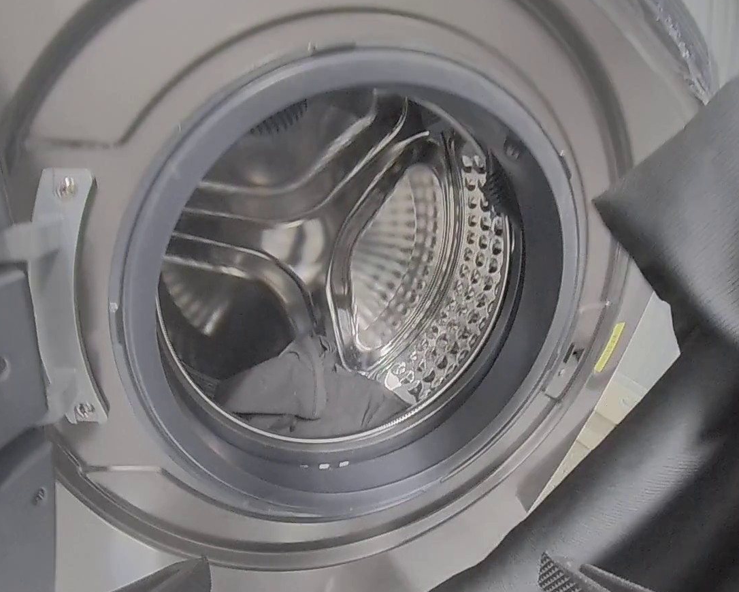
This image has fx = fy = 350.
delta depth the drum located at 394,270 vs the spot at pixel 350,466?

242mm

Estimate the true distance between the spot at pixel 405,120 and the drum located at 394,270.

217mm

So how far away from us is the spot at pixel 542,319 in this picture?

288mm

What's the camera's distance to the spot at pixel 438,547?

340mm

